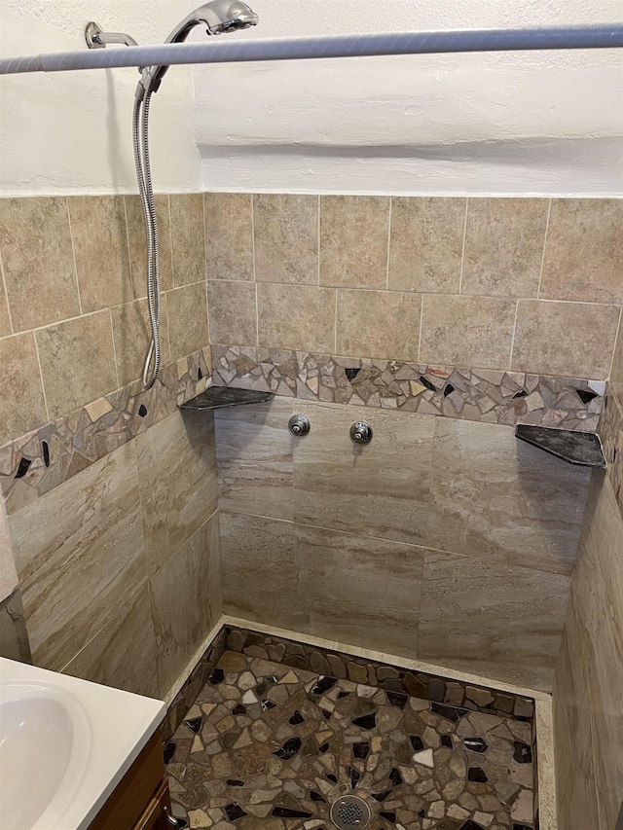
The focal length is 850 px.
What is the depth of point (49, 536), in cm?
203.5
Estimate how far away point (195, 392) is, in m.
2.56
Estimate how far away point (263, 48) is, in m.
1.48
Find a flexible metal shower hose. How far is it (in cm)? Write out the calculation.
Location: (150, 235)
Edges: (141, 98), (153, 384)
Size in pixels = √((153 - 141)² + (384 - 98)²) = 286 px
Physical size ≈ 70.0 cm
Distance from the camera = focal length · physical size / size in pixels = 850 · 70.0 / 286 = 208.0 cm
